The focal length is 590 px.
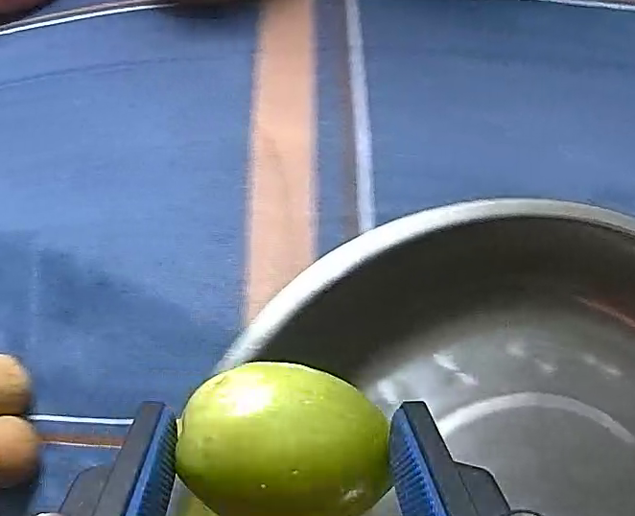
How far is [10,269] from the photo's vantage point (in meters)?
0.23

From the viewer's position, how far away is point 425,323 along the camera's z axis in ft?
0.67

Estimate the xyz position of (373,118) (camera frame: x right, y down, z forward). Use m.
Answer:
(0.025, -0.060, 0.248)

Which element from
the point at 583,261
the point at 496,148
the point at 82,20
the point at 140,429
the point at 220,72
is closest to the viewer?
the point at 140,429

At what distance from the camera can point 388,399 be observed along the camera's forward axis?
0.20 metres

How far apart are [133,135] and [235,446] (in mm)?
182

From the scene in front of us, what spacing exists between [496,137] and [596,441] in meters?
0.13

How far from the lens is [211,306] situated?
0.701 ft

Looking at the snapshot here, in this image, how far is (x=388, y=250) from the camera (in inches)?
7.48

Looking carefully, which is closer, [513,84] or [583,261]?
[583,261]

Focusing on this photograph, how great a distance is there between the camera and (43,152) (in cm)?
25.4

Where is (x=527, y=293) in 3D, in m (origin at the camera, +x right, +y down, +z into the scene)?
(0.077, 0.013, 0.205)

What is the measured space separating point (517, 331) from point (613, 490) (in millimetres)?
70

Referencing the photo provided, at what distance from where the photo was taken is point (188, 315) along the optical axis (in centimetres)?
21.3

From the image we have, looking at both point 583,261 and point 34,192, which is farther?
point 34,192

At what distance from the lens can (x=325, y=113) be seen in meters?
0.25

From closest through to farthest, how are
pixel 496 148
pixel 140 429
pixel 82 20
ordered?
1. pixel 140 429
2. pixel 496 148
3. pixel 82 20

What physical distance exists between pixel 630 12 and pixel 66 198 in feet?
1.04

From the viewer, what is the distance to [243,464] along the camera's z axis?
0.361 feet

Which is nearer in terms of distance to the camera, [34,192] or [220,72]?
[34,192]

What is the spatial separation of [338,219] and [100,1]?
20.7 centimetres

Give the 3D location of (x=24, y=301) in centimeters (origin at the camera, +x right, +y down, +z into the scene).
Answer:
(-12.0, 1.8, 22.0)

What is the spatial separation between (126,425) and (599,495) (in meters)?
0.17
